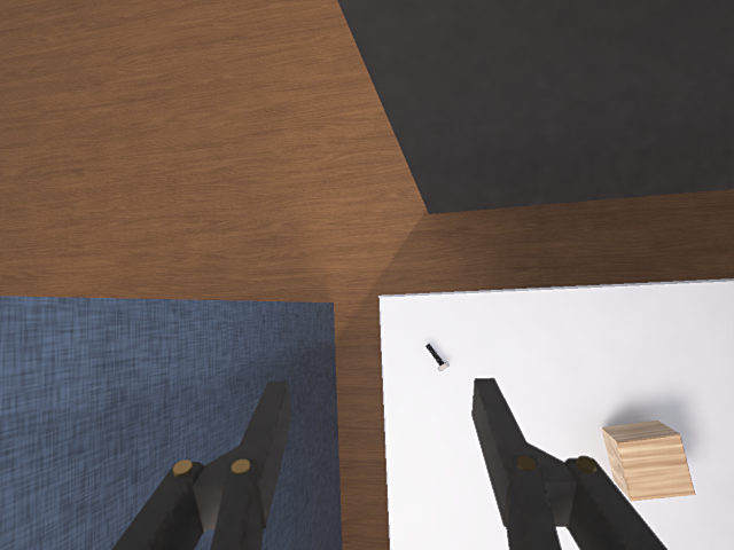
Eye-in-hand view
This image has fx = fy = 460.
### Are the camera and the bolt near [437, 358] separated by more than 30 cm?
yep

### Are the camera and the cube near [648, 461] separated by more than 10 cm?
yep

### Are the camera and the spot at [410, 537] separated by more than 20 cm?
yep

